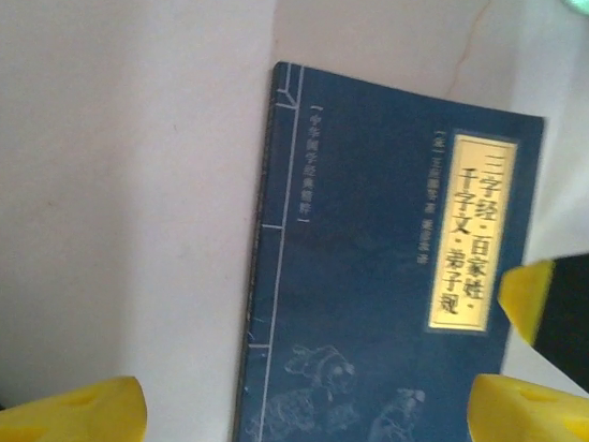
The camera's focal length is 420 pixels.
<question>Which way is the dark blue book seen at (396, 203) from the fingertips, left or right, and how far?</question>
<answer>4.0 cm right.</answer>
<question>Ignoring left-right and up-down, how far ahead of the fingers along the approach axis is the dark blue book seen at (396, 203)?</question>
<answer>10.7 cm.</answer>
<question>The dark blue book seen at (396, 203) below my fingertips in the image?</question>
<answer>No.</answer>
